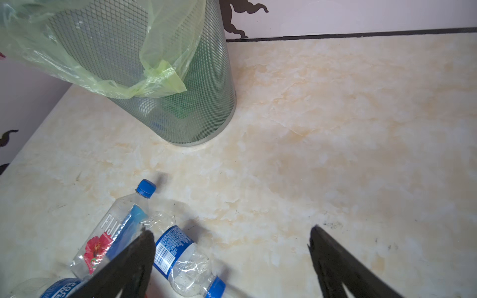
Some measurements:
Should a hand pushing the Fiji bottle near (110, 232) toward the gripper rest on its left side, camera's view? yes
Is the gripper's horizontal pixel coordinate larger or smaller than the Fiji bottle near (110, 232)'s, when x is measured from the left edge of the camera image? larger
